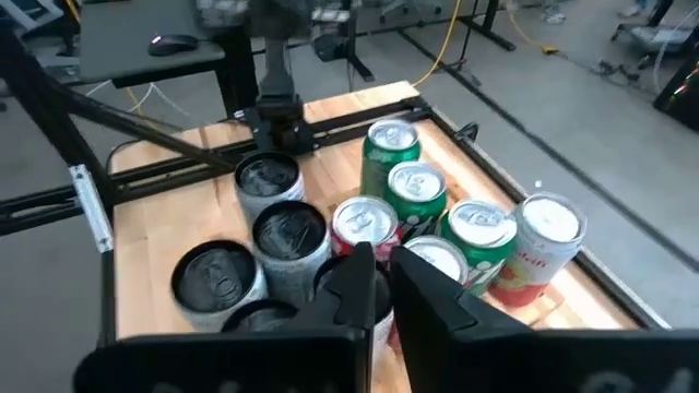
Comparing how far the surface at 7,309 and the surface at 531,165 are from the camera, the farther is the surface at 531,165.
Comparing how far the surface at 640,255 and the surface at 565,137 are from the camera, the farther is the surface at 565,137.
Comparing how far the surface at 535,15 and the surface at 142,331 are from the camera, the farther is the surface at 535,15.
The surface at 602,164 is at a depth of 213 centimetres.
The distance separating the surface at 535,15 and the surface at 7,309 is roughly 457 centimetres.
The vector from the surface at 602,164 to the surface at 565,137 has a length of 29 centimetres.
